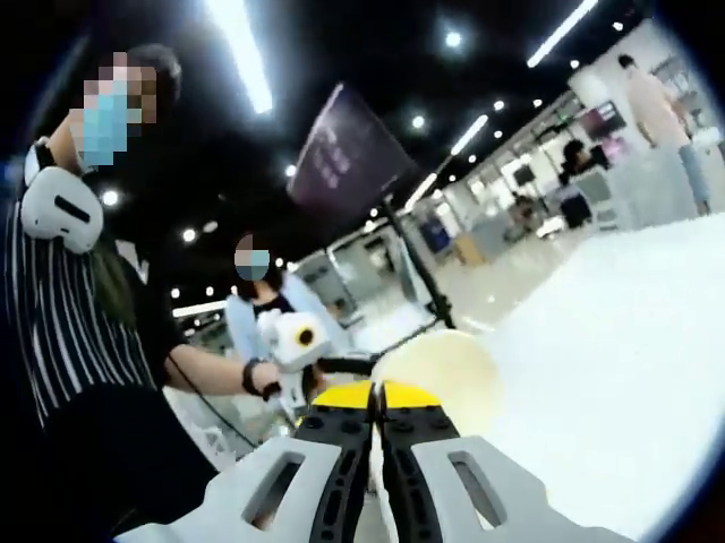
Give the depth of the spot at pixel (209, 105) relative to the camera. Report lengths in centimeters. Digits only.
130.3

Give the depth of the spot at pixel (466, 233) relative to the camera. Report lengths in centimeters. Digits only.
506.5

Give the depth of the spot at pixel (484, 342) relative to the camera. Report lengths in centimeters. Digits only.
65.8

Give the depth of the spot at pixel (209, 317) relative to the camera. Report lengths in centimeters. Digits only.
477.0

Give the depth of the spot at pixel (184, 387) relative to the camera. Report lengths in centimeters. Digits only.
32.4

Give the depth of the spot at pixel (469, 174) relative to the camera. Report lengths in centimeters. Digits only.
523.3

